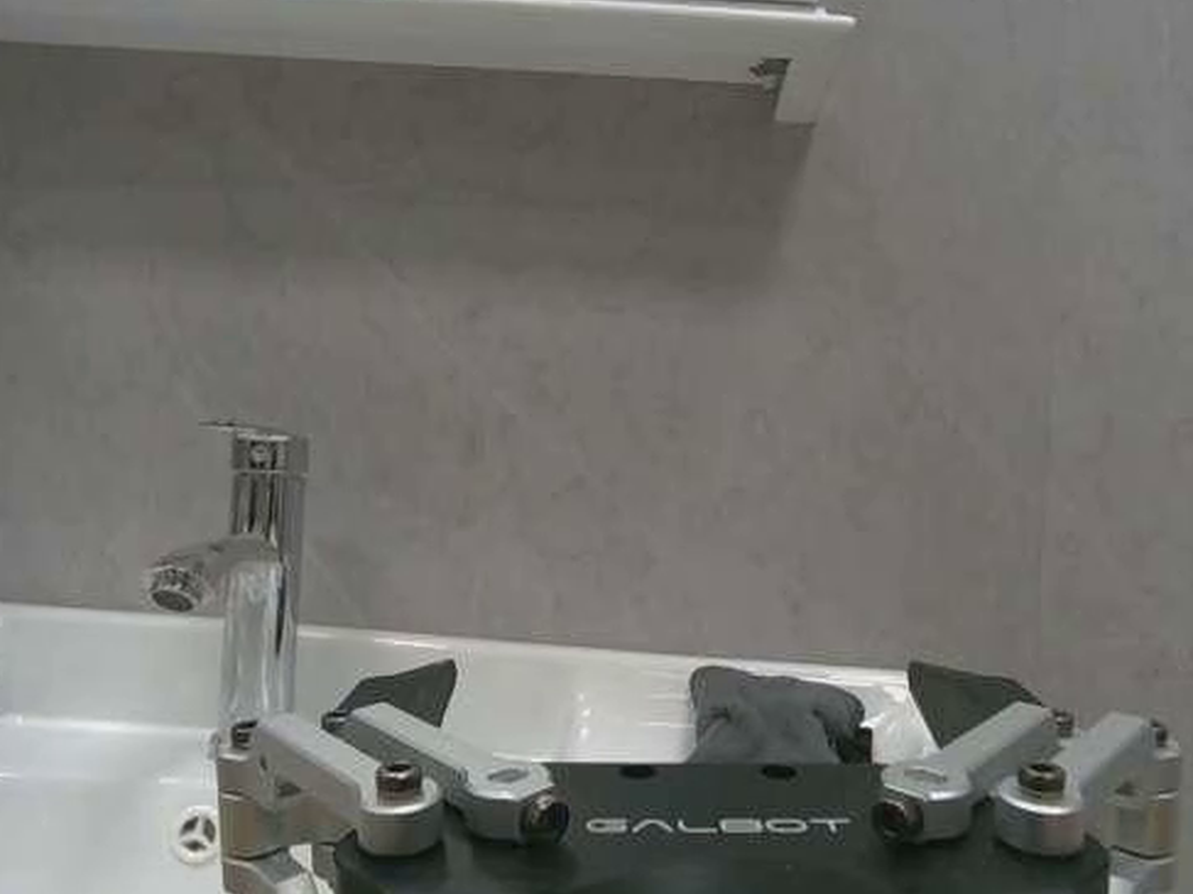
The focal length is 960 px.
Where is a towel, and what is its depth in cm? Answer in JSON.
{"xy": [777, 716], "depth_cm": 53.4}
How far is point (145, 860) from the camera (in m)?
0.50
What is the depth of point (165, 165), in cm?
66.0
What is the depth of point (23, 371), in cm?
65.6
